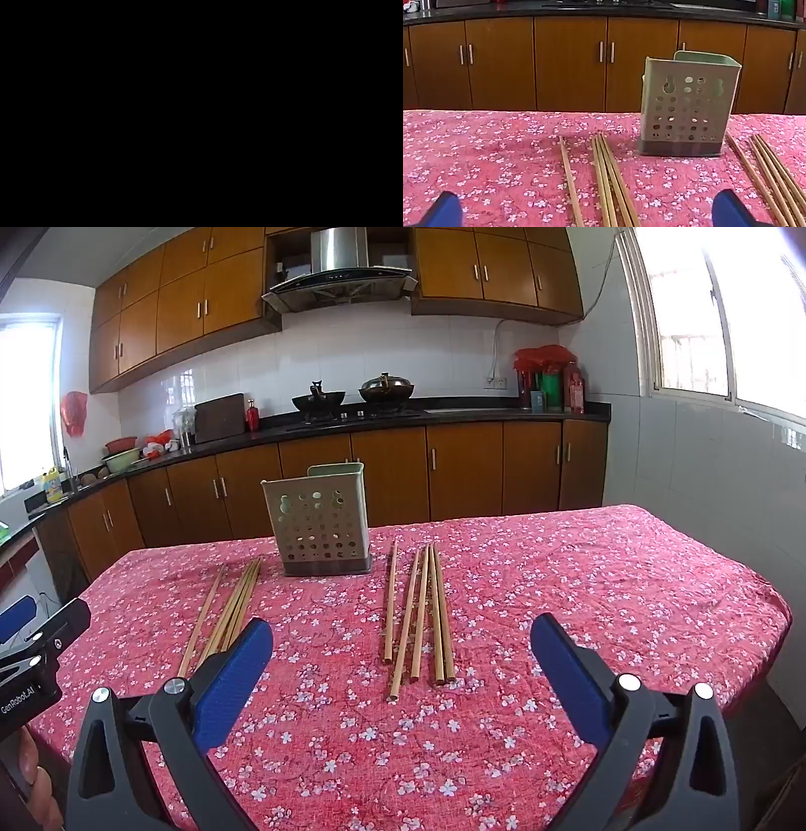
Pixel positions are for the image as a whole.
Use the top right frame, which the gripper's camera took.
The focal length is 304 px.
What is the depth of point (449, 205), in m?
0.098
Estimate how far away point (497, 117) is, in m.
0.529
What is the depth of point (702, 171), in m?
0.380
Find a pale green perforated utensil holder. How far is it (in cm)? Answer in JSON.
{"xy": [685, 106], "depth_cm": 39.2}
